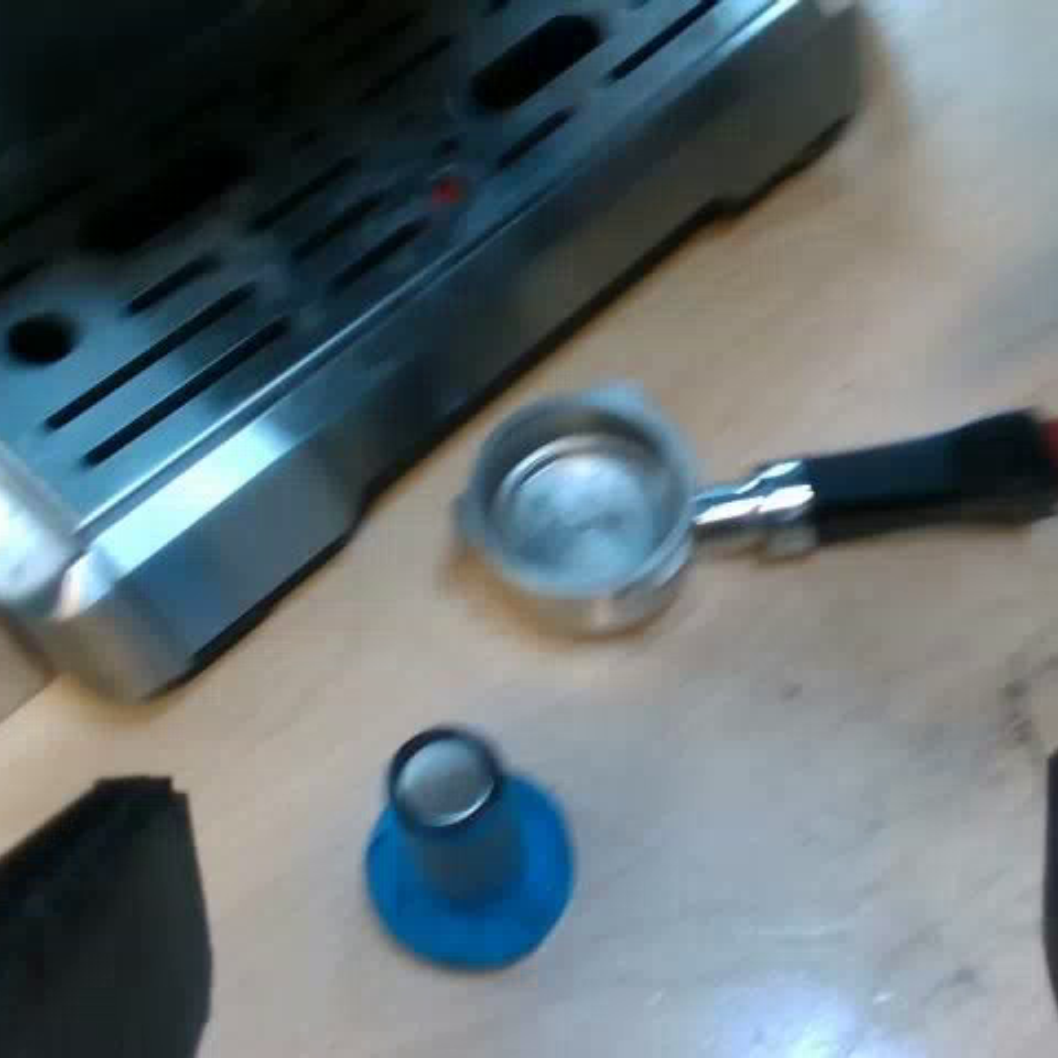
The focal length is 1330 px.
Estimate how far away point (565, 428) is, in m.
0.363
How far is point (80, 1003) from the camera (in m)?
0.094
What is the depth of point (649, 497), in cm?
35.6
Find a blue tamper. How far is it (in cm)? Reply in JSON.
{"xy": [466, 849], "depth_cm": 27.6}
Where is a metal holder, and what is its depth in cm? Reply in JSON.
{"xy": [578, 503], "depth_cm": 36.4}
